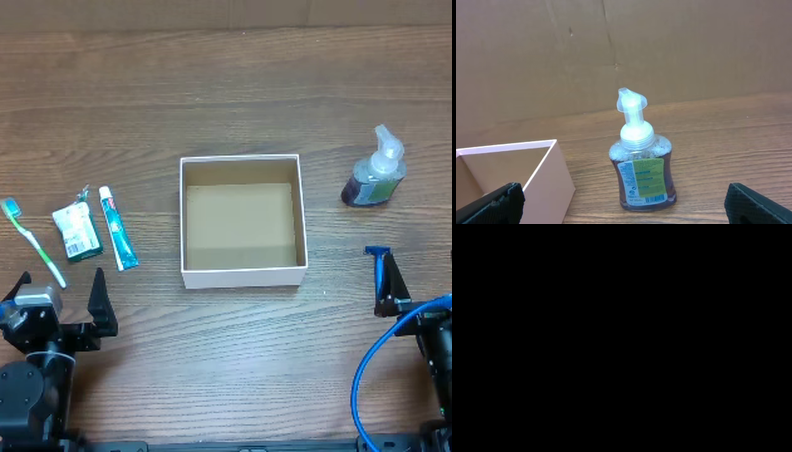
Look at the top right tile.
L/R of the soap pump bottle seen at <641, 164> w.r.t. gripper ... Right.
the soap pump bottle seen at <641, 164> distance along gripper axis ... 14.5 cm.
